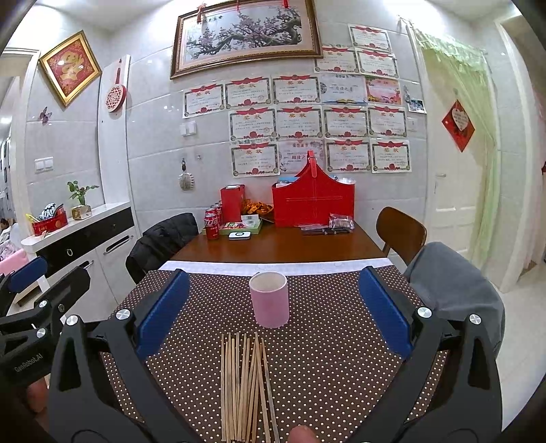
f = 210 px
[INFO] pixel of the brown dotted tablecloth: (324,358)
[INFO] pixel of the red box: (232,203)
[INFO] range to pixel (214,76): 106.2 cm
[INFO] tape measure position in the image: tape measure not found
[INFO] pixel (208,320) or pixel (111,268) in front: pixel (208,320)
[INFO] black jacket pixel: (160,240)
